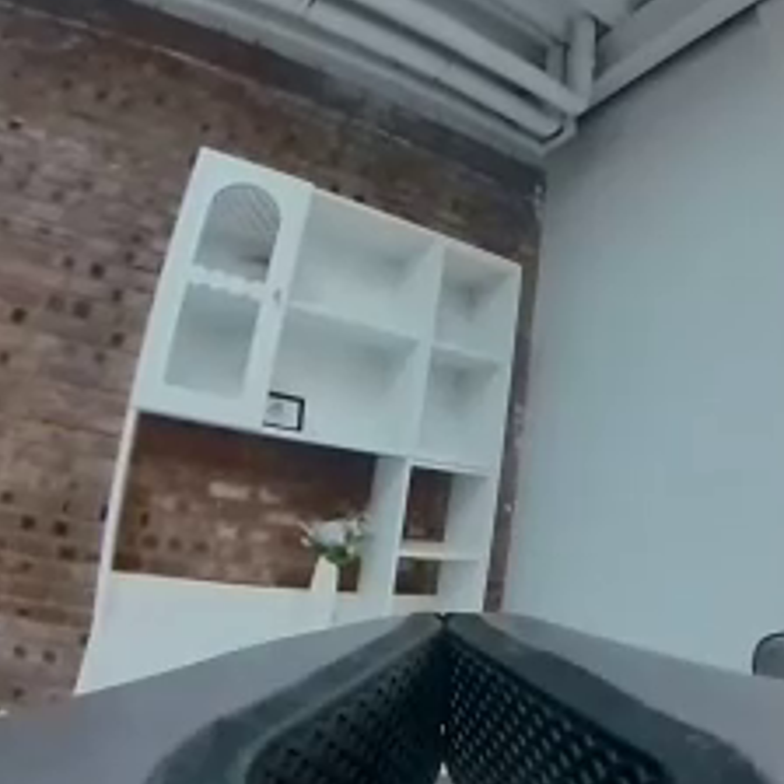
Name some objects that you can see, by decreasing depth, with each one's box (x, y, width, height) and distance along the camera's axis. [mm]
- white shelf cabinet: [84, 150, 438, 536]; 1281 mm
- white desk: [77, 570, 361, 123]; 1069 mm

